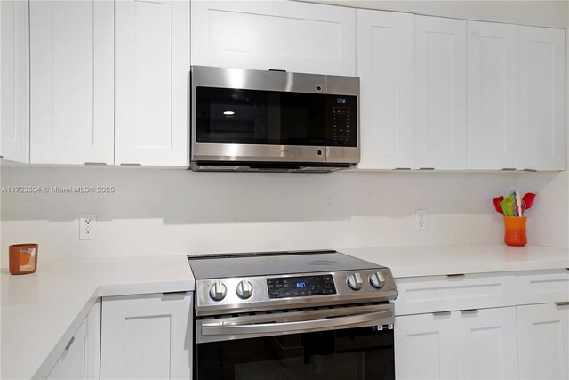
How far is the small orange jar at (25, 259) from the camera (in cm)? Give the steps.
Endpoints: (23, 243), (23, 274)
Actual size ≈ 12.5 cm
Size in pixels = 274 - 243 = 31 px
Focal length ≈ 410 px
Depth = focal length · actual size / size in pixels = 410 · 12.5 / 31 = 165.3 cm
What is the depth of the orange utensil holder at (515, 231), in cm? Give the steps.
Endpoints: (515, 216), (515, 246)
Actual size ≈ 17.3 cm
Size in pixels = 246 - 216 = 30 px
Depth = focal length · actual size / size in pixels = 410 · 17.3 / 30 = 236.4 cm
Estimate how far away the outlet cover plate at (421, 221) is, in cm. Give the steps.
Endpoints: (421, 209), (421, 230)
Actual size ≈ 12.6 cm
Size in pixels = 230 - 209 = 21 px
Depth = focal length · actual size / size in pixels = 410 · 12.6 / 21 = 246.0 cm
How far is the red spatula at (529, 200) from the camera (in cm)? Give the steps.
Endpoints: (532, 192), (524, 209)
Actual size ≈ 11.4 cm
Size in pixels = √((532 - 524)² + (209 - 192)²) = 19 px
Depth = focal length · actual size / size in pixels = 410 · 11.4 / 19 = 246.0 cm
